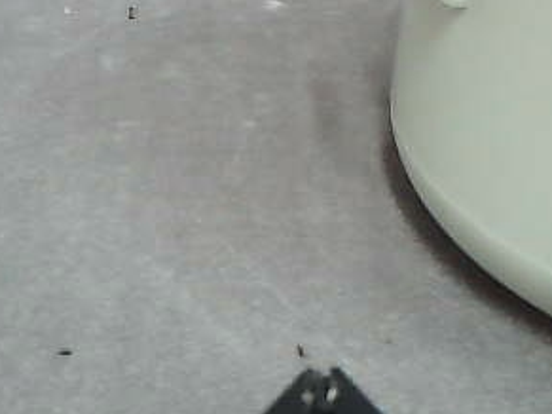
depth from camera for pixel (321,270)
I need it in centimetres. 30.3
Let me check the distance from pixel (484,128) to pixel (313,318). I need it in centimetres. 8.4
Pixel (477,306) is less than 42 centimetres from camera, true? yes
